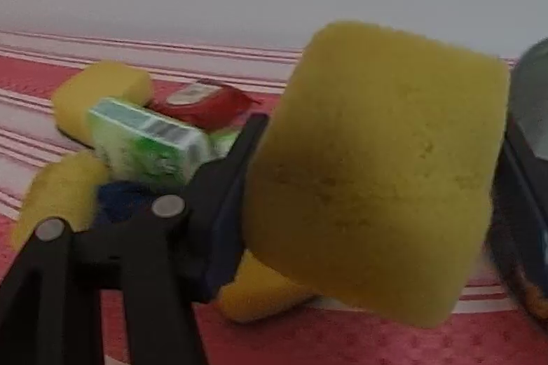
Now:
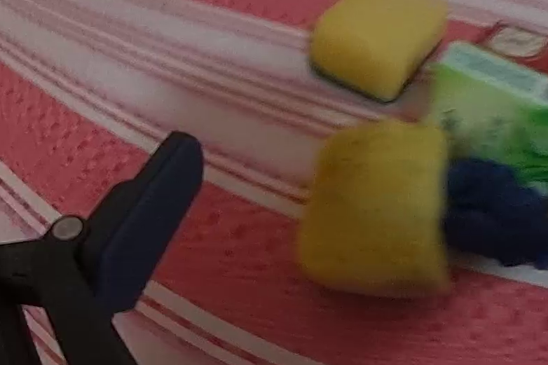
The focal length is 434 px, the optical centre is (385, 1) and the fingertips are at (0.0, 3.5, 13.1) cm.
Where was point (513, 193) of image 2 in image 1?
[126, 199]
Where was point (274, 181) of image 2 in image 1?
[9, 198]
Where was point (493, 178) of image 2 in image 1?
[119, 190]
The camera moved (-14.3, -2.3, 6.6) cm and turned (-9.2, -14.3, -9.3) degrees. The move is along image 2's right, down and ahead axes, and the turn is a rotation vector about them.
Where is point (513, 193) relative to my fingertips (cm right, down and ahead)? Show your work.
In image 1: (126, 199)
Lens distortion: too large to triangulate
Depth ≈ 15.1 cm
Right of the camera ≈ 4.9 cm
Down from the camera ≈ 7.4 cm
From the fingertips = (right, down, depth) - fingertips = (4.9, 7.4, 15.1) - (0.0, 3.5, 13.1) = (4.9, 3.9, 2.0) cm
Would closing now pinch that exact spot? no
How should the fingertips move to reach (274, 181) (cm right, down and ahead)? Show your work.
In image 1: (9, 198)
Lens distortion: too large to triangulate
Depth ≈ 18.9 cm
Right of the camera ≈ -5.3 cm
Down from the camera ≈ 8.6 cm
From the fingertips = (right, down, depth) - fingertips = (-5.3, 8.6, 18.9) - (0.0, 3.5, 13.1) = (-5.3, 5.1, 5.8) cm
Would closing now pinch that exact spot? no
